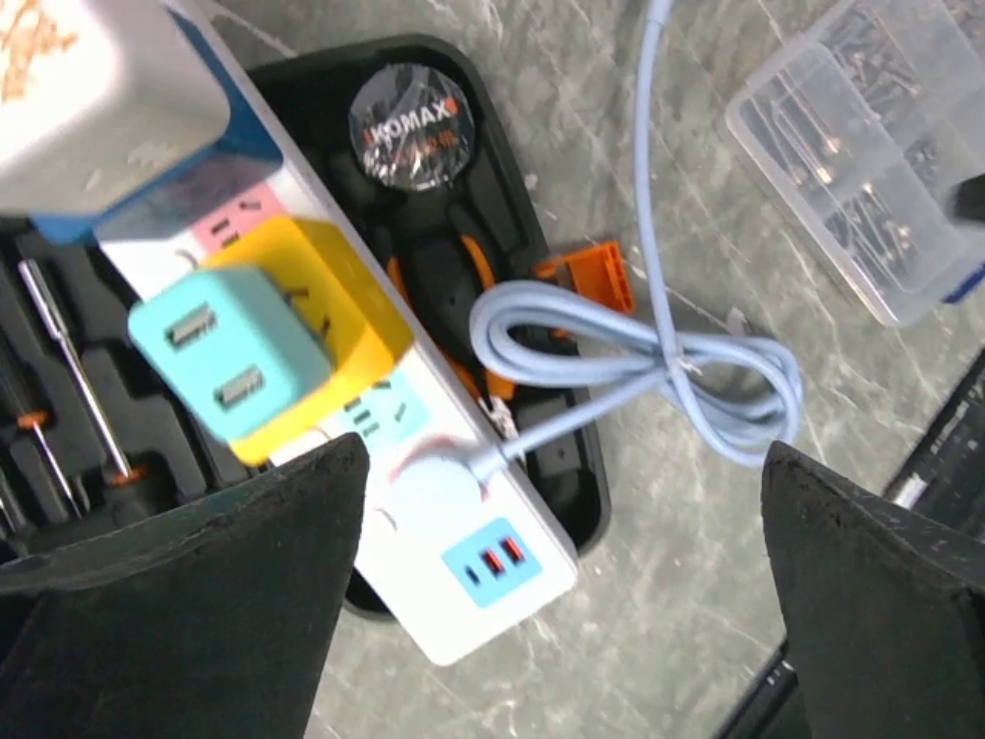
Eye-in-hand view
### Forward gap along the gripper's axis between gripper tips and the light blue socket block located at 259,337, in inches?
For the fingertips to be even with the light blue socket block located at 259,337, the arm must advance 1.1 in.

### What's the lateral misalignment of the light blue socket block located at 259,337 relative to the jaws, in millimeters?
The side offset from the fingertips to the light blue socket block located at 259,337 works out to 75 mm left.

